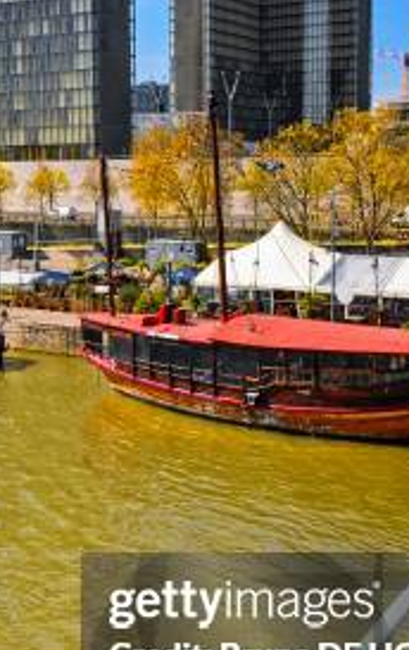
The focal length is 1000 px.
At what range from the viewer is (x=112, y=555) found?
21005 mm

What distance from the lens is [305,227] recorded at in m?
64.0

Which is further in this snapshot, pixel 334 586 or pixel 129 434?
pixel 129 434

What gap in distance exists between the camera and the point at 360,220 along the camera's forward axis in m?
60.4

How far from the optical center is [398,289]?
39129 mm

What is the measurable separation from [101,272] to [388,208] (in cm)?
1762

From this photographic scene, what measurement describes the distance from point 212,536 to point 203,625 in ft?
14.8

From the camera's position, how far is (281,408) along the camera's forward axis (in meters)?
32.0

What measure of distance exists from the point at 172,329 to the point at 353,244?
3166cm

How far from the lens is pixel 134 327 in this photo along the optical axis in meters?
36.7

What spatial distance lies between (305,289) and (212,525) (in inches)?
767

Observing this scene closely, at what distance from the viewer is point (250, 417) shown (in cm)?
3277

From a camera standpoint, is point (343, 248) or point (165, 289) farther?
point (343, 248)

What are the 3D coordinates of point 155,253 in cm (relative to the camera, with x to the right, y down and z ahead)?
(-306, -446, 6309)

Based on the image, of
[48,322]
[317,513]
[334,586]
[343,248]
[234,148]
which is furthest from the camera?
[234,148]

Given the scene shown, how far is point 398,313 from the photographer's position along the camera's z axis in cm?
4151

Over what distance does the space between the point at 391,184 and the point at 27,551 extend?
40127 millimetres

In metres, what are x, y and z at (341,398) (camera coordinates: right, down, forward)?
(4.26, 2.30, 30.92)

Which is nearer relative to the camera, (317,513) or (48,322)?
(317,513)

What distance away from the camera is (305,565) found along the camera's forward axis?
2052 cm

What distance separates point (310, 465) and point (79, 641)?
1288cm

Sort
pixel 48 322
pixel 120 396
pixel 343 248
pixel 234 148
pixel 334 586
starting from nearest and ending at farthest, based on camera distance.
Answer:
pixel 334 586
pixel 120 396
pixel 48 322
pixel 343 248
pixel 234 148

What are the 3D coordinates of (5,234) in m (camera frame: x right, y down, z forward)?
(-14.77, -6.68, 74.90)
